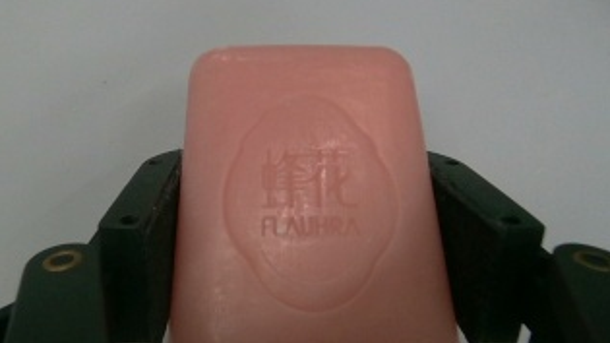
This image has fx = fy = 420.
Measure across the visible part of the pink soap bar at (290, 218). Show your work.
True span ≈ 4.6 cm
Endpoints: (179, 218), (434, 218)
Span in the image = 434 - 179 = 255 px
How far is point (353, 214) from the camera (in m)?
0.071
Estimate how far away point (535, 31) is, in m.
0.149
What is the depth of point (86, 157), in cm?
12.8
